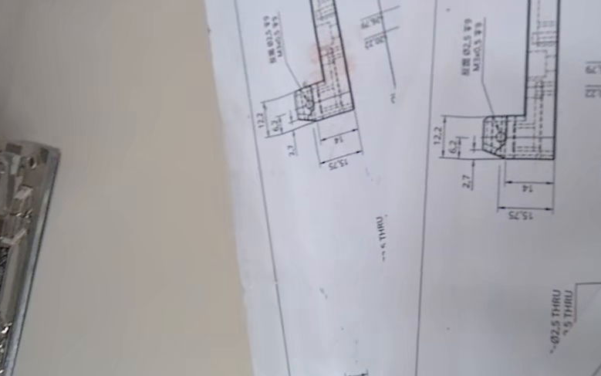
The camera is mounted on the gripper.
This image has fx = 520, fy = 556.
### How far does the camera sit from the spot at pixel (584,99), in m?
0.140 meters

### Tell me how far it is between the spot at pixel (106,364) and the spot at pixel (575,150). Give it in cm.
18.3 centimeters

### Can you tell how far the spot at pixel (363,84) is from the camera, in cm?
17.6 centimeters

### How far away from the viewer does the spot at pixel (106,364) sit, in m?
0.214 meters

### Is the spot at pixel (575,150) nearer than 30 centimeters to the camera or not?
yes

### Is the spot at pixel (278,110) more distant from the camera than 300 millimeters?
no

